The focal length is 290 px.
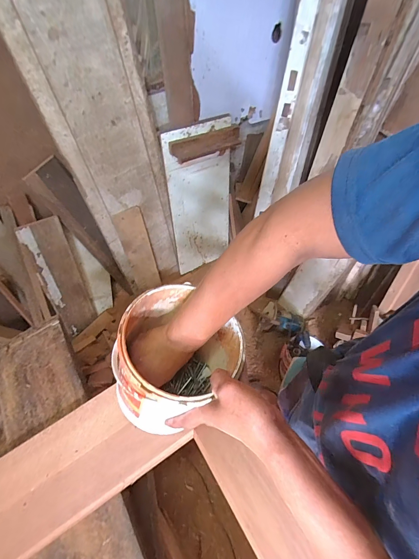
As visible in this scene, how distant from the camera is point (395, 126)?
3.962 ft

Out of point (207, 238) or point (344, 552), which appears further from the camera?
point (207, 238)

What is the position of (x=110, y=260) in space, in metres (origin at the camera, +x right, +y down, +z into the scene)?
(-0.556, -0.107, 1.604)

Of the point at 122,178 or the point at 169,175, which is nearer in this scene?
the point at 122,178

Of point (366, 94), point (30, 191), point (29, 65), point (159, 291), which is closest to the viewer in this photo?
point (159, 291)

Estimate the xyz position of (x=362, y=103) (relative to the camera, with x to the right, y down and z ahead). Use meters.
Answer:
(0.570, -0.657, 1.069)

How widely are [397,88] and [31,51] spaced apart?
1.27 metres

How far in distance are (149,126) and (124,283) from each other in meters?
0.91

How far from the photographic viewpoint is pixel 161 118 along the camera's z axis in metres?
1.39

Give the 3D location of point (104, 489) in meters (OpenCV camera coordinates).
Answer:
(-0.217, 0.435, 0.593)

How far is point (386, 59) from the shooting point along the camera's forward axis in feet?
3.14

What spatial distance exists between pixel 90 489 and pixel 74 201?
1144mm

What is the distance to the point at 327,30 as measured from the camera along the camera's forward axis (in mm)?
1123

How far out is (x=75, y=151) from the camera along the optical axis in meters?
1.10

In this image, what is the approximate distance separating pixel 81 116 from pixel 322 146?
1.00 metres

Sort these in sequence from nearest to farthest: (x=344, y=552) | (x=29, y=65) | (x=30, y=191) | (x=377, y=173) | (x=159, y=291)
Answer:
(x=377, y=173), (x=344, y=552), (x=159, y=291), (x=29, y=65), (x=30, y=191)

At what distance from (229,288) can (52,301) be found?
4.398 ft

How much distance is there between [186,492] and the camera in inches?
47.04

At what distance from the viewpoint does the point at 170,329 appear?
0.45 m

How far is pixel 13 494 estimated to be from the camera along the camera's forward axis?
60.1cm

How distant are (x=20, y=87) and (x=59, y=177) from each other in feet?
1.08

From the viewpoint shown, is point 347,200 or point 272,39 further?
point 272,39

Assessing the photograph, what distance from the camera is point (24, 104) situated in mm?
1061
